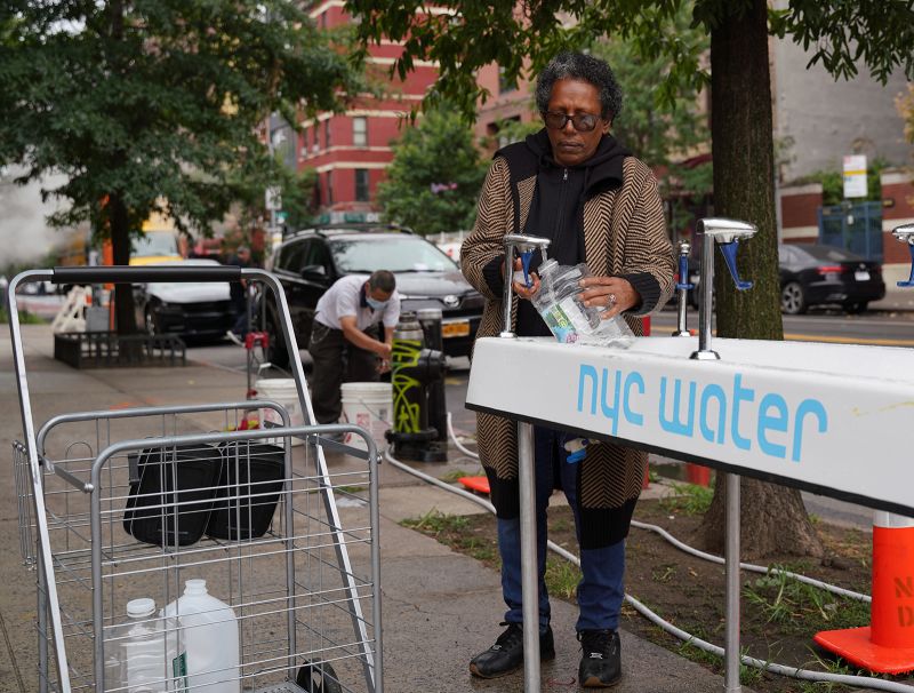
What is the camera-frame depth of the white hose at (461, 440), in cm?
852.3
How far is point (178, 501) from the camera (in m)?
2.945
